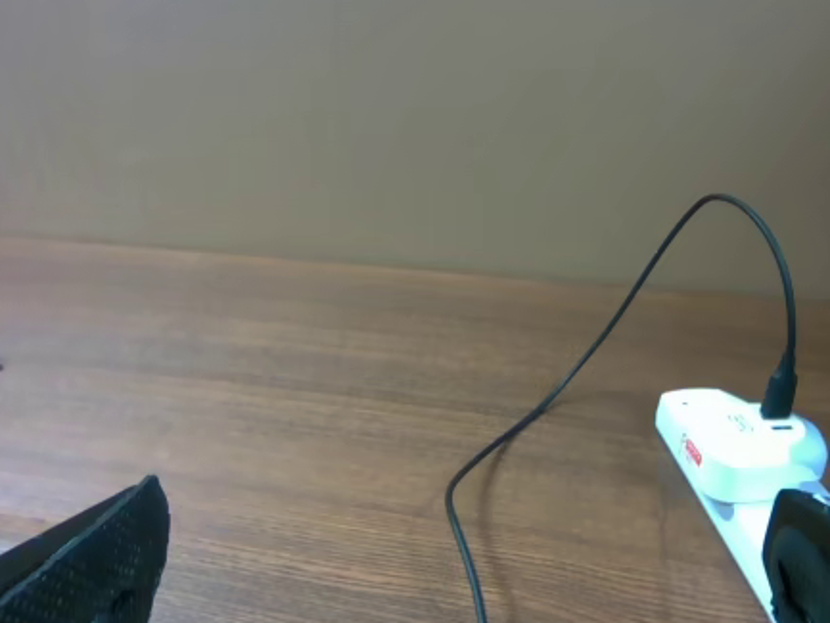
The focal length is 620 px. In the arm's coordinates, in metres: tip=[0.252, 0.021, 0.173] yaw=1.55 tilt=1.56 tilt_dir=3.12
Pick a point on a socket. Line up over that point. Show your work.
Socket: at (742, 449)
Going straight down, the gripper lands: below the picture
Offset right in the picture ~ 0.140 m
Offset up in the picture ~ 0.176 m
Picture right, in the arm's axes = (cos(yaw), sin(yaw)) = (cos(1.55), sin(1.55)) = (0.021, 1.000)
Picture up, in the arm's axes = (-sin(yaw), cos(yaw)) = (-1.000, 0.021)
Move = offset right * picture right + offset up * picture up = 0.140 * (0.021, 1.000) + 0.176 * (-1.000, 0.021) = (-0.173, 0.144) m
Goal = tip + move = (0.252, 0.021) + (-0.173, 0.144) = (0.079, 0.165) m
Distance to move = sqrt((-0.173)**2 + 0.144**2) = 0.225 m
Already lined up (within 0.02 m)? 0.225 >= 0.02, so no
